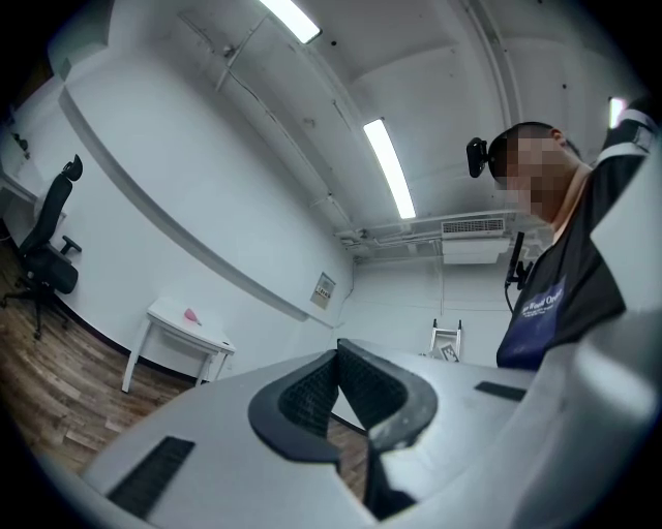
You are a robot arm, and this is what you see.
The camera sees point (201, 362) at a depth of 1.26m.
Between point (256, 305) and point (204, 296), the one that comes first in depth is point (204, 296).
Measured point to point, point (337, 159) and point (256, 305) are 2.33m apart.
